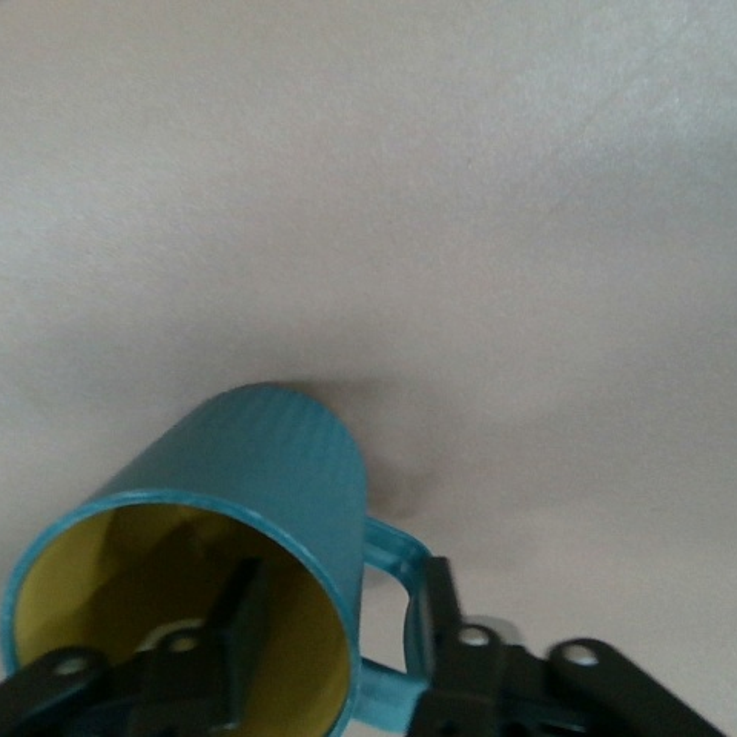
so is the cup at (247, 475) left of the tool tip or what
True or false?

True.

